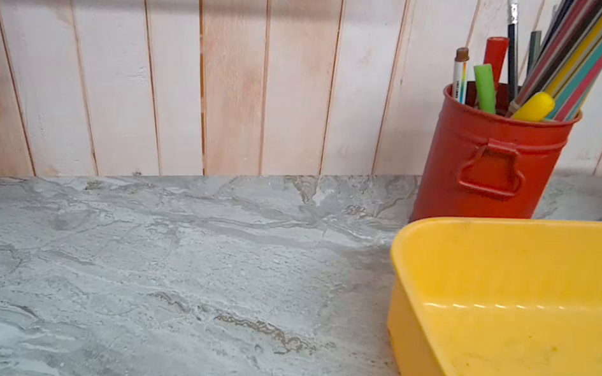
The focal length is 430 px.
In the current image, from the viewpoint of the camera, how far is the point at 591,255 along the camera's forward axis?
30.9 cm

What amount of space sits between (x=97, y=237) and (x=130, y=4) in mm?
196

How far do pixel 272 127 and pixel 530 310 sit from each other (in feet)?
0.898

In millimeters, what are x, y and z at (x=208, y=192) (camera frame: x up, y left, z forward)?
(-6, 97, 431)

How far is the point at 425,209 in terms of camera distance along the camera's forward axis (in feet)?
1.233

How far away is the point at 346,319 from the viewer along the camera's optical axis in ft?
0.983

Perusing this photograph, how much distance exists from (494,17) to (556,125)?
18.9 centimetres

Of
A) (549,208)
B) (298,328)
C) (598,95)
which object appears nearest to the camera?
(298,328)

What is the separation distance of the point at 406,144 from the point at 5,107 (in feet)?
1.353

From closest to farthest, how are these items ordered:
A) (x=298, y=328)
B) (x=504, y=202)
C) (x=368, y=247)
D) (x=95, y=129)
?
(x=298, y=328) → (x=504, y=202) → (x=368, y=247) → (x=95, y=129)

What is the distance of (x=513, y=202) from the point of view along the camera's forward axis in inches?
13.04

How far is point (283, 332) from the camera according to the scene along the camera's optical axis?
0.921 ft

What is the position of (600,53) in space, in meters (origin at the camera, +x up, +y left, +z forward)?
(0.073, -0.177, 0.292)

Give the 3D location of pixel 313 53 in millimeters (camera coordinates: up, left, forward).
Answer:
(119, -9, 432)

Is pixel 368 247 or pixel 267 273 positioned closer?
pixel 267 273

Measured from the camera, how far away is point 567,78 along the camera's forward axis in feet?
0.982

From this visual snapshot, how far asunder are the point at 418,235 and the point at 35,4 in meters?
0.367

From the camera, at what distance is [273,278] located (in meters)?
0.327

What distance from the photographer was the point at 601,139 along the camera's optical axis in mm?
548

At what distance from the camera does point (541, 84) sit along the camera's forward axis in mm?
311

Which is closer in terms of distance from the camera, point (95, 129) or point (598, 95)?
point (95, 129)

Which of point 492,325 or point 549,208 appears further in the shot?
point 549,208

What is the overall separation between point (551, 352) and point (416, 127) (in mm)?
255
